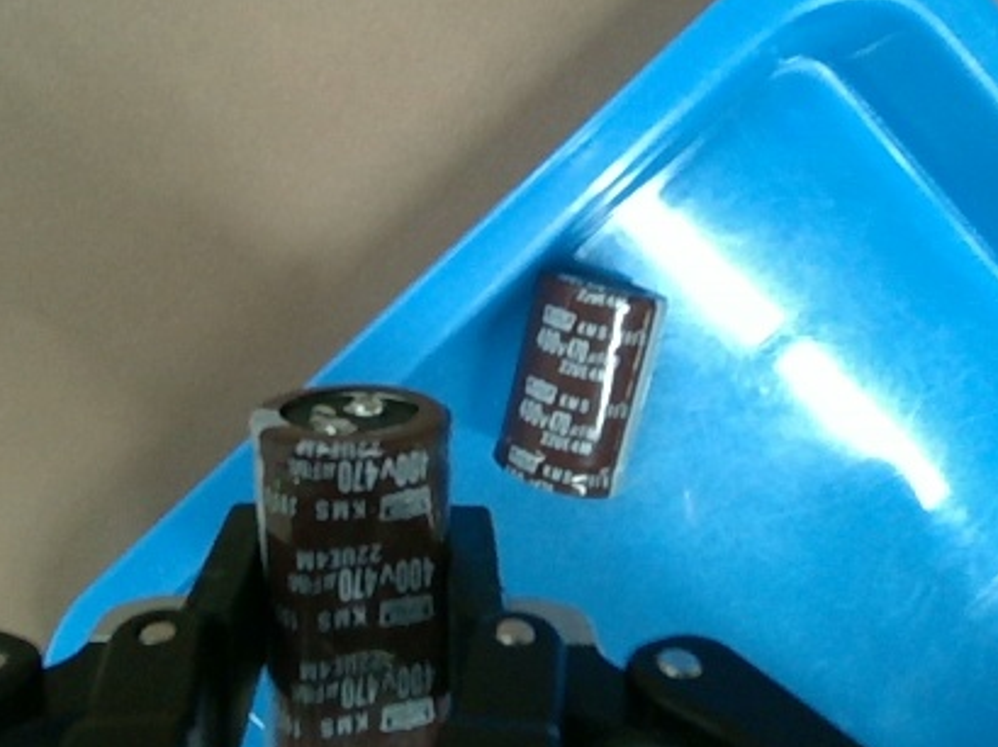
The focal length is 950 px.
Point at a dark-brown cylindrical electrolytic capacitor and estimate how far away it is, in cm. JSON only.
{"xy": [351, 458], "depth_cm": 12.8}
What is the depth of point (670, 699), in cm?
10.4
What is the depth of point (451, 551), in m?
0.14
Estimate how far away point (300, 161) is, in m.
0.23
